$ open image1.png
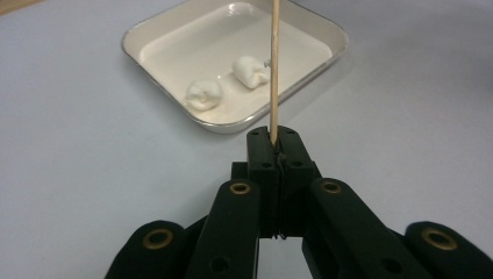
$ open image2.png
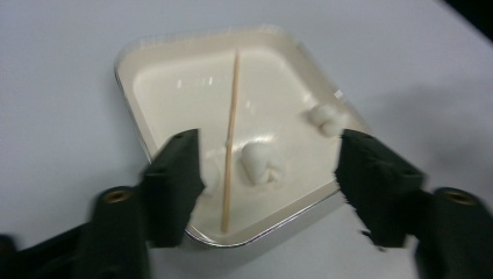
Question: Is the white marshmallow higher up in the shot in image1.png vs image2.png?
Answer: yes

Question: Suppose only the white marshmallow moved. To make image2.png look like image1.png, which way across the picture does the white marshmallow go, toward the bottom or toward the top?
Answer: toward the top

